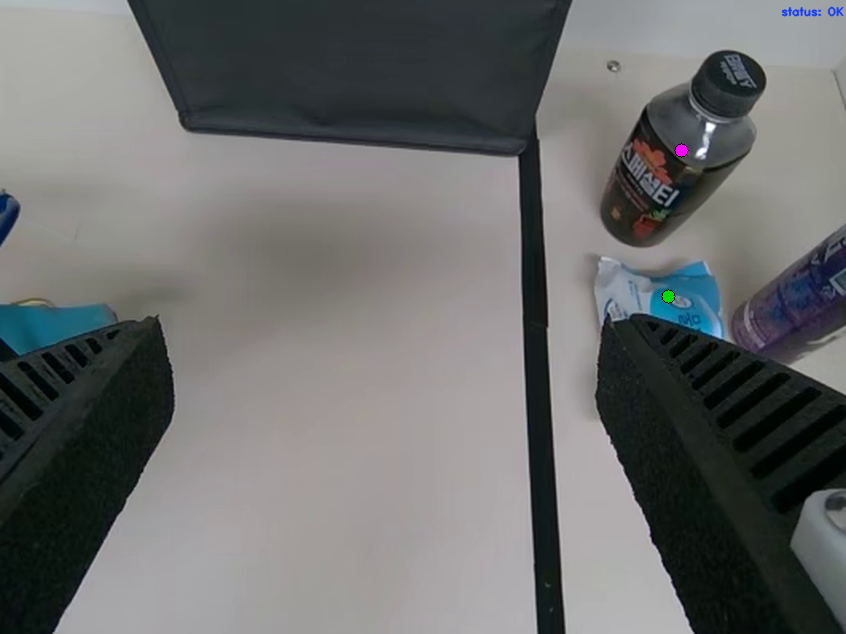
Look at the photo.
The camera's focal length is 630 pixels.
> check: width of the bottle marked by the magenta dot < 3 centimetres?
No.
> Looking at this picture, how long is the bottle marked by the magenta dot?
~16.1 centimetres.
